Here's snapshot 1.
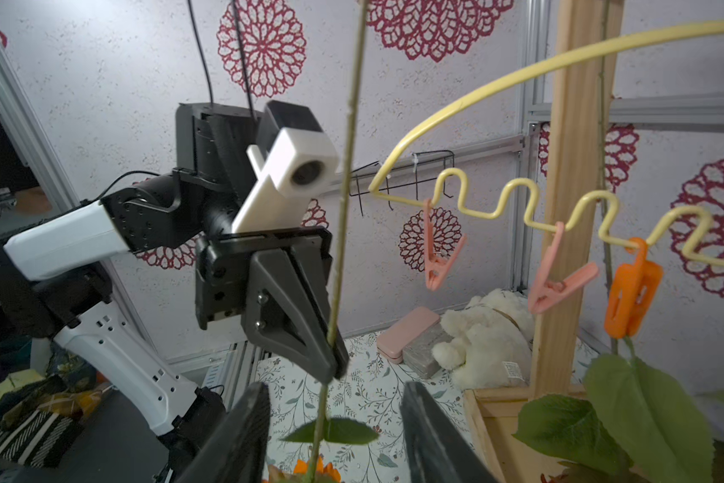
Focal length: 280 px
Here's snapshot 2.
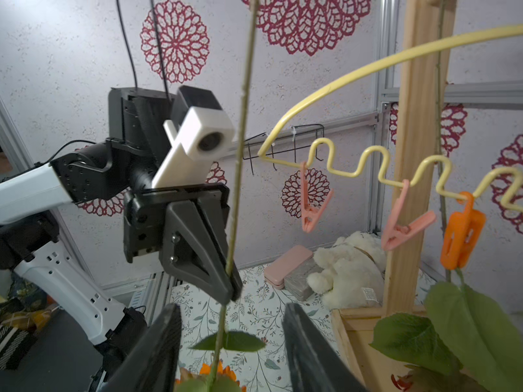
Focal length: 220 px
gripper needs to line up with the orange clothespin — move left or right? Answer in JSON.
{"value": "right"}
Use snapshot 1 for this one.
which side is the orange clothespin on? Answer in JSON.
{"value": "right"}
